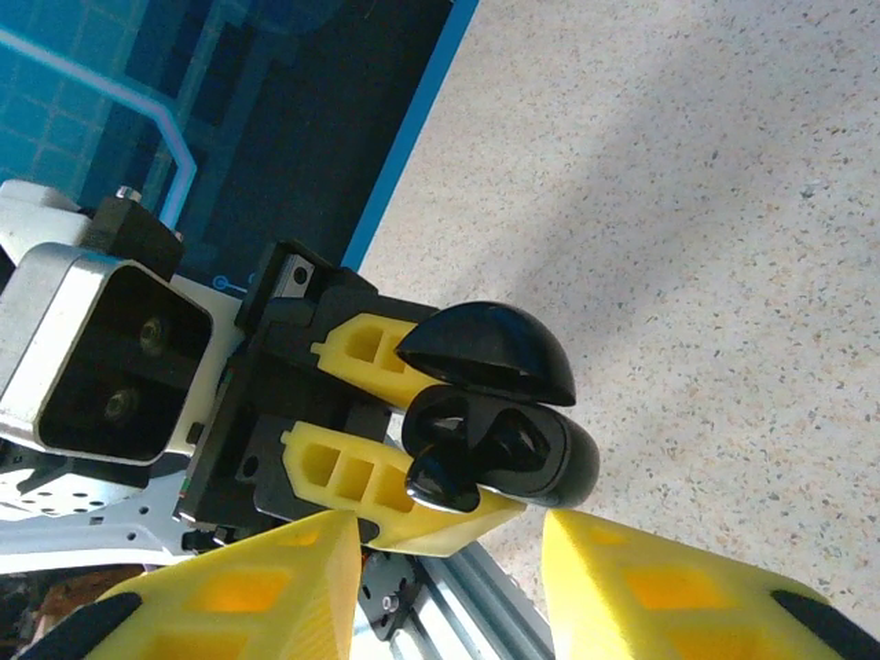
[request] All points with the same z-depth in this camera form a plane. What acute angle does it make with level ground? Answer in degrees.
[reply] 55
